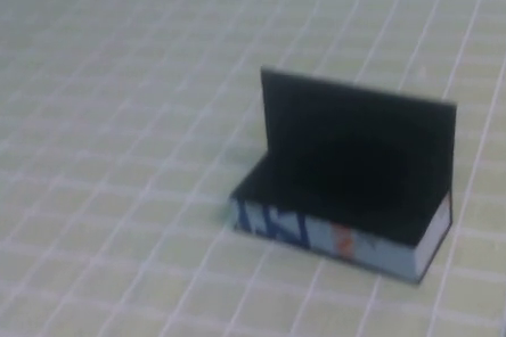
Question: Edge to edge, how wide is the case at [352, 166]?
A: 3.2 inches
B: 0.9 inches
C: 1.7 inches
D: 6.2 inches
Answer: D

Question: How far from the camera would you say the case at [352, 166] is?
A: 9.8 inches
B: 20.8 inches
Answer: B

